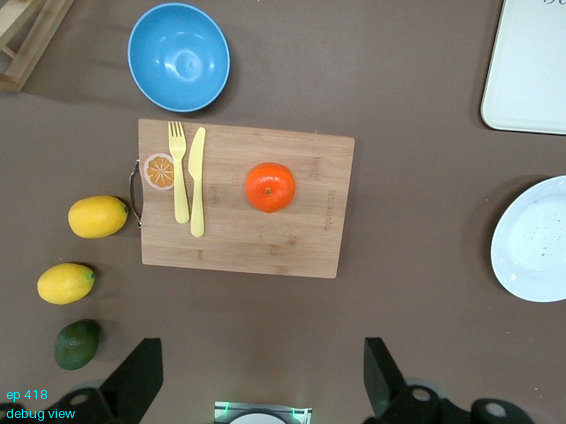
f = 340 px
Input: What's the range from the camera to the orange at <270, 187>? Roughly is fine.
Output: approx. 484 mm
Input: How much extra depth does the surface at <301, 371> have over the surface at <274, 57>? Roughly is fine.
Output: approx. 144 mm
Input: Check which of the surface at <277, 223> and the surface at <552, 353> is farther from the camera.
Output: the surface at <552, 353>
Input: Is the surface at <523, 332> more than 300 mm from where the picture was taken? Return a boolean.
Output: true
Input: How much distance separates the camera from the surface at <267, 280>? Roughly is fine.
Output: approx. 598 mm
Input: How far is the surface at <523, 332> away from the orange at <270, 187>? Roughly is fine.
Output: approx. 561 mm
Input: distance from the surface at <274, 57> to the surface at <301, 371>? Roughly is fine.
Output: approx. 553 mm
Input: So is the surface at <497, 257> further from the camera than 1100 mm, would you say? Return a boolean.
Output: false
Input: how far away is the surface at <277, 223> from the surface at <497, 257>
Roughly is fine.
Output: approx. 376 mm
